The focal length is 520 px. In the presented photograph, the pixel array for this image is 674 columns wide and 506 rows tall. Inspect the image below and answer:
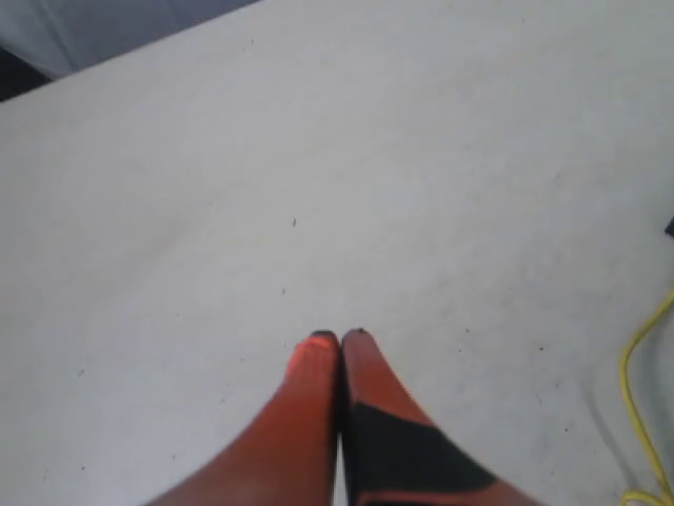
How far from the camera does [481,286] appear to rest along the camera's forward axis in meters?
0.363

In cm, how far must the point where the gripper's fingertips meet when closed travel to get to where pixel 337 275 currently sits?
26.4

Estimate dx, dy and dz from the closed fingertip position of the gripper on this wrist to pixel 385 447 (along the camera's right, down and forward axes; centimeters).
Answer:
(0.5, -0.2, -4.7)

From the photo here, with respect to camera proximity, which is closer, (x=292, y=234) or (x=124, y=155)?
(x=292, y=234)

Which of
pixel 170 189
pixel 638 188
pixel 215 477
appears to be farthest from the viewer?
pixel 170 189

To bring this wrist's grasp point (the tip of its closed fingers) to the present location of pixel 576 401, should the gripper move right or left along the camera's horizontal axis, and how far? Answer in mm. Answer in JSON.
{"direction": "right", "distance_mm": 148}

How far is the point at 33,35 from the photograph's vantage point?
52.8 centimetres

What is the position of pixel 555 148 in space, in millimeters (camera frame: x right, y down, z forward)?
(167, -62, 395)

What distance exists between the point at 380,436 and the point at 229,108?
1.377 feet

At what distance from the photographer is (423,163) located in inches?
16.05

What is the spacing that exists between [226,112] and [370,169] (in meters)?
0.142

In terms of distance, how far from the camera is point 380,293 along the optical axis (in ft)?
1.223

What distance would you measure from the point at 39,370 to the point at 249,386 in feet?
0.535

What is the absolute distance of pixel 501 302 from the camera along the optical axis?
35.7cm

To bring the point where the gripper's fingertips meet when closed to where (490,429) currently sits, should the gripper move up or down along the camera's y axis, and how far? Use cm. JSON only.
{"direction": "down", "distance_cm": 9.3}

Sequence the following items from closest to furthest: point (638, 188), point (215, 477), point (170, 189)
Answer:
point (215, 477), point (638, 188), point (170, 189)

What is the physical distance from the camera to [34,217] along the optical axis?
1.462 feet

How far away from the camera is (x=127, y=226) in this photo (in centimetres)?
42.8

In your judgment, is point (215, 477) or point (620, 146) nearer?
point (215, 477)

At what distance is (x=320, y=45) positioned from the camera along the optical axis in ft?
1.539

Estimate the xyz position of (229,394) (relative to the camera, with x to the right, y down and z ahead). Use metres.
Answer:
(-0.074, 0.114, 0.361)

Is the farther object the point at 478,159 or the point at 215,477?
the point at 478,159

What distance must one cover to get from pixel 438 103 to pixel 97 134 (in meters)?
0.303

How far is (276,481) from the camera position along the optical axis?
6.4cm

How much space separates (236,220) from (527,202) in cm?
22.3

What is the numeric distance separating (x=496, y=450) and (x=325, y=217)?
0.648ft

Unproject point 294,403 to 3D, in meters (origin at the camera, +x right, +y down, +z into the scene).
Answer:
(-0.007, 0.028, 0.085)
